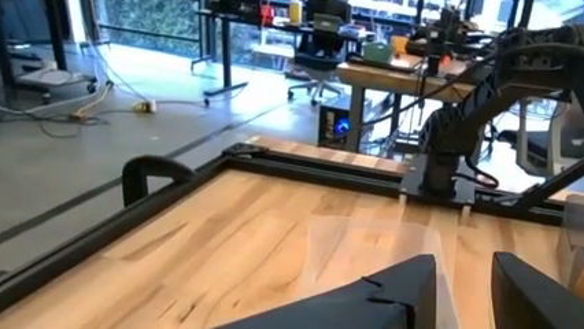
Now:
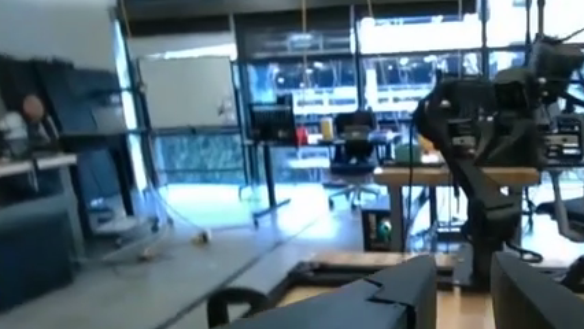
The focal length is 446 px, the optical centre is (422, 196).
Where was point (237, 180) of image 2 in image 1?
[192, 53]
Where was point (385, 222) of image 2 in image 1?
[344, 123]
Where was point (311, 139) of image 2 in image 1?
[277, 20]
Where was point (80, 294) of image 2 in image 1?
out of view
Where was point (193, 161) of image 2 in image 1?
[144, 22]
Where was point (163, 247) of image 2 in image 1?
[100, 110]
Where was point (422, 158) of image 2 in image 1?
[392, 61]
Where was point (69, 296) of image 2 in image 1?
out of view
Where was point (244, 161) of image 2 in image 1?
[201, 32]
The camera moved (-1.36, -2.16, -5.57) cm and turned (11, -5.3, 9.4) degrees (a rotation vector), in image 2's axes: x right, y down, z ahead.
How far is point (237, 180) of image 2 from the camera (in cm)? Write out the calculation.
In image 1: (192, 53)
Lens distortion: small
Corrected for the turn = (192, 53) rotated by (-11, 5.3, -9.4) degrees = (237, 179)
Disparity in y = 179 − 180 = -1 px, too small to triangulate
Depth by eye ≈ 470.8 cm
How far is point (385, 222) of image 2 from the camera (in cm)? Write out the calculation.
In image 1: (344, 123)
Lens distortion: small
Corrected for the turn = (344, 123) rotated by (-11, 5.3, -9.4) degrees = (383, 219)
Disparity in y = 219 − 222 = -3 px, too small to triangulate
Depth by eye ≈ 278.7 cm
